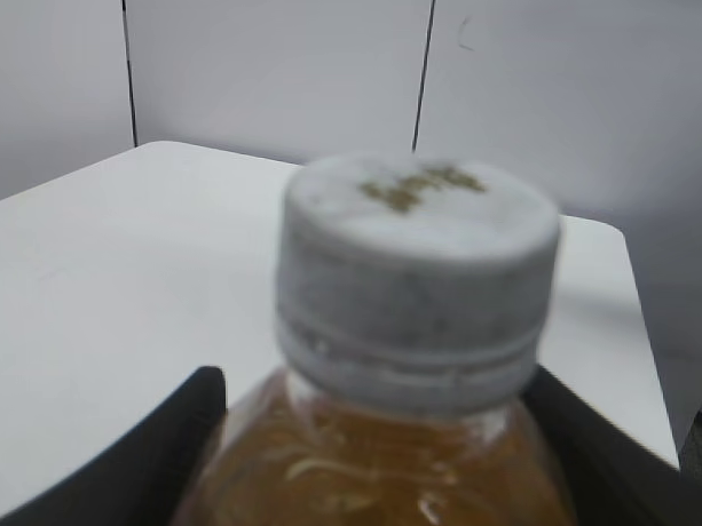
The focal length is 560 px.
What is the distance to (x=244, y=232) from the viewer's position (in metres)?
0.487

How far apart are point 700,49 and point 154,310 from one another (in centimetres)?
49.7

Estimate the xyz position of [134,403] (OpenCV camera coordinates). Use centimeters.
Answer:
(-11.3, 7.3, 29.9)

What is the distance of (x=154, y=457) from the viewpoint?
0.086 m

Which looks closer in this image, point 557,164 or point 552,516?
point 552,516

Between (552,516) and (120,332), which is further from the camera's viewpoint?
(120,332)

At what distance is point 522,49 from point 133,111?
47.1cm

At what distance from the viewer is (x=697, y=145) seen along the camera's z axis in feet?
1.700

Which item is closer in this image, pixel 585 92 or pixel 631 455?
pixel 631 455

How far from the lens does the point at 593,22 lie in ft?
1.654

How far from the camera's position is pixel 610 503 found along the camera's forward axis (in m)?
0.077

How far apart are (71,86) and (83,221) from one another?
250 mm

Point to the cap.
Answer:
(420, 275)

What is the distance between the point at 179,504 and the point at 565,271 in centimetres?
41.9

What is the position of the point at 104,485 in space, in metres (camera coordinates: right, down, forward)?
(-0.033, 0.030, 0.079)

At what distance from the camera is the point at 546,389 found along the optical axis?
104 millimetres

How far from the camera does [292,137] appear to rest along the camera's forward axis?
655 mm

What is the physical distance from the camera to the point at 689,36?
48.4cm
